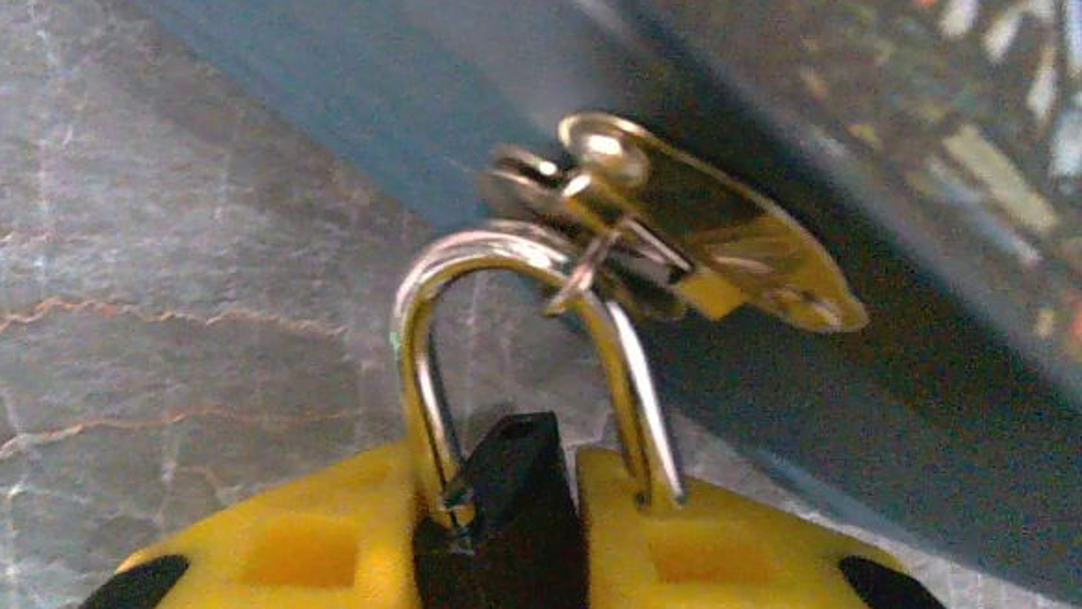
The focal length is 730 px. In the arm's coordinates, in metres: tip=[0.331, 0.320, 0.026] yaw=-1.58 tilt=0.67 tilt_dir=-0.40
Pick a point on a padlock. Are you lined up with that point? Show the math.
Padlock: pixel (500, 483)
Going straight down, the gripper lands at: (513, 480)
Gap right in the picture ≈ -0.008 m
Gap up in the picture ≈ 0.004 m
Picture right, in the arm's axes = (cos(yaw), sin(yaw)) = (cos(-1.58), sin(-1.58)) = (-0.009, -1.000)
Picture up, in the arm's axes = (-sin(yaw), cos(yaw)) = (1.000, -0.009)
Move = gap right × picture right + gap up × picture up = -0.008 × (-0.009, -1.000) + 0.004 × (1.000, -0.009) = (0.004, 0.008) m
Goal = tip + move = (0.331, 0.320) + (0.004, 0.008) = (0.335, 0.328) m
Length of the move = √(0.004² + 0.008²) = 0.009 m
Lined up (within 0.02 m)? 0.009 < 0.02, so yes
